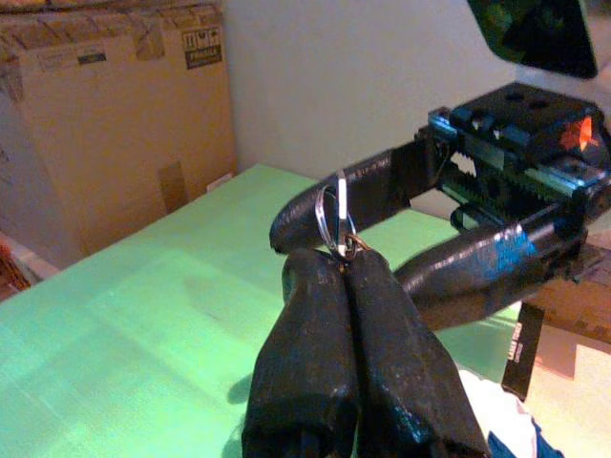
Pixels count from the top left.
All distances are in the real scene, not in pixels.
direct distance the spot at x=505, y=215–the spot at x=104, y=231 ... 521 mm
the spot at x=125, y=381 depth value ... 321 mm
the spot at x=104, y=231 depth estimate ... 521 mm
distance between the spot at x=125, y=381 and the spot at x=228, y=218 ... 270 mm
